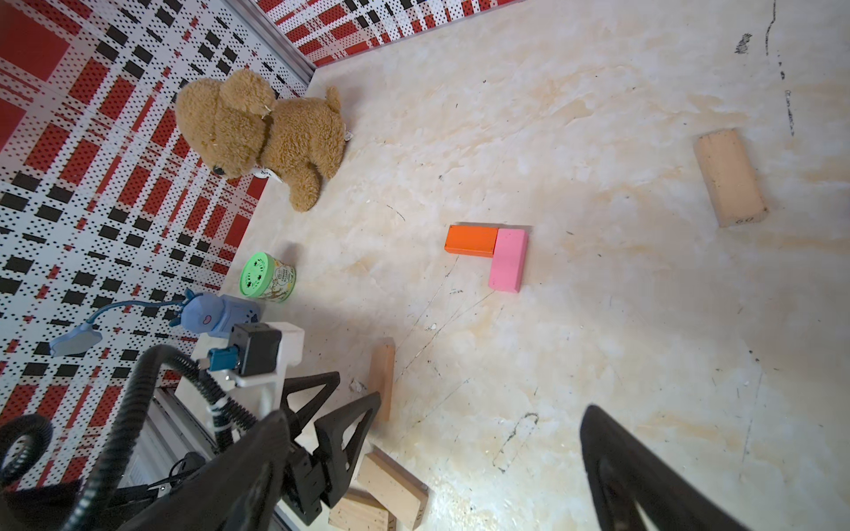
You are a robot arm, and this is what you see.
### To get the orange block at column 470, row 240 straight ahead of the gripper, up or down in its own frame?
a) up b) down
b

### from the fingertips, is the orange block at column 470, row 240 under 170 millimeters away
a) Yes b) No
b

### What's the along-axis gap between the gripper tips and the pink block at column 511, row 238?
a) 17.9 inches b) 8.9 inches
b

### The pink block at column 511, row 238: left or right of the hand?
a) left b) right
b

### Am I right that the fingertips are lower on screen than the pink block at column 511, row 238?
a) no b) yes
b

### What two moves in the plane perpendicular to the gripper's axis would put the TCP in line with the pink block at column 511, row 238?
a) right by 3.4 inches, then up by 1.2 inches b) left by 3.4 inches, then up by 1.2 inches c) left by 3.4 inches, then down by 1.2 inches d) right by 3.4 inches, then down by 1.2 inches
d

